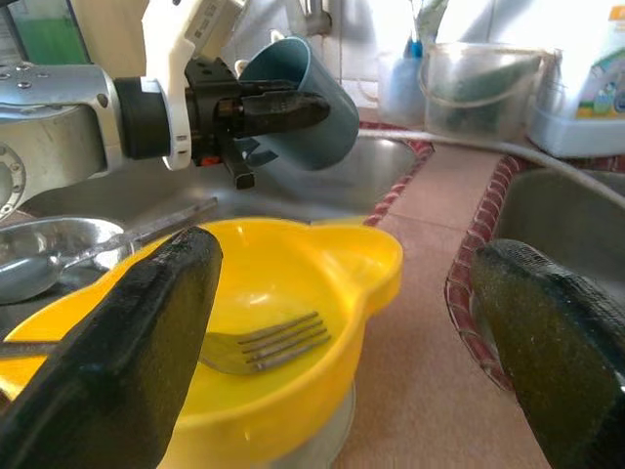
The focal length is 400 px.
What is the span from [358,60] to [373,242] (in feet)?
1.454

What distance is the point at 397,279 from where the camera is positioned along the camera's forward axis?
0.154 m

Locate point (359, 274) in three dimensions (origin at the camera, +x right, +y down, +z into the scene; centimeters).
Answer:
(2.0, 2.1, 17.2)

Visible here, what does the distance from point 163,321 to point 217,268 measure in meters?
0.033

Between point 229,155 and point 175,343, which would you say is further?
point 229,155

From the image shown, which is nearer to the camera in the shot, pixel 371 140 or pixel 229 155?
pixel 229 155

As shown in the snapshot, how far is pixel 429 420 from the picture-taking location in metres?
0.166

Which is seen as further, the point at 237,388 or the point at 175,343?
the point at 237,388

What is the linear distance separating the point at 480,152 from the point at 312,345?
0.319 m

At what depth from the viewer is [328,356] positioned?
0.118 m

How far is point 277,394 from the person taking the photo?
0.107 metres

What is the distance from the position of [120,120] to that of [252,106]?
0.078m

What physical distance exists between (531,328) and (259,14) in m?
0.622

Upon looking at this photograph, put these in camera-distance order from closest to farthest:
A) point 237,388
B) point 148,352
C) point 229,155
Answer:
point 148,352 < point 237,388 < point 229,155

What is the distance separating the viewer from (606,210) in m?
0.390

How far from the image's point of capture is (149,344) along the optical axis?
0.061 m

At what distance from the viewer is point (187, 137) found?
23.2cm

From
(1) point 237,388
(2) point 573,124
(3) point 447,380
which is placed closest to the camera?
(1) point 237,388

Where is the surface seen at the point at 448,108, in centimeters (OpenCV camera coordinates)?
(13.7, -12.0, 40.4)

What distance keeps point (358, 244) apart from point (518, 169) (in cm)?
28.8

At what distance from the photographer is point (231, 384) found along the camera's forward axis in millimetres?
158

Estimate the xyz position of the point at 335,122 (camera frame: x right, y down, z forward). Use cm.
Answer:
(1.6, -8.2, 31.2)

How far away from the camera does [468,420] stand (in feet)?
0.541
